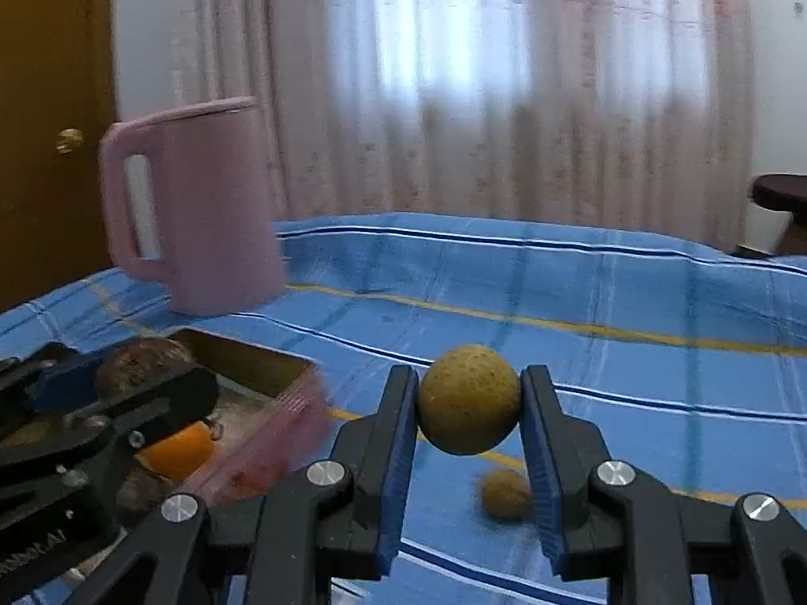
If a cloth is pulled across the picture starting from the right edge, which gets covered first: the small tan round fruit at pixel 469,393 or the pink jug? The small tan round fruit
Viewing this photo upside down, on which side of the small tan round fruit at pixel 469,393 does the pink jug appear: right or left? Right
If you resized a life-size image of the pink jug to match the actual dimensions of the small tan round fruit at pixel 469,393, would you be enlarging it? No
Would it be wrong to call the small tan round fruit at pixel 469,393 the smaller one compared with the pink jug? No
First claim: the small tan round fruit at pixel 469,393 is nearer the camera than the pink jug. Second claim: the pink jug is nearer the camera than the small tan round fruit at pixel 469,393. Which is true, the first claim or the second claim? The first claim
If the screen darkens row by row starting at the top, which of the small tan round fruit at pixel 469,393 or the pink jug goes dark first? The pink jug
